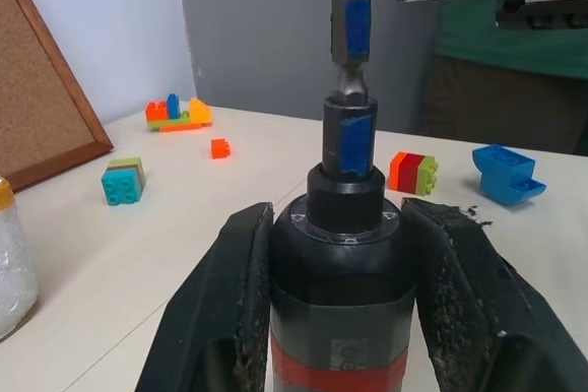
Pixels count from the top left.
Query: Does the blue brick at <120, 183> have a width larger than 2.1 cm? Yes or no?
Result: Yes.
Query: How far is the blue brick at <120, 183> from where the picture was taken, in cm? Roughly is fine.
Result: 40 cm.
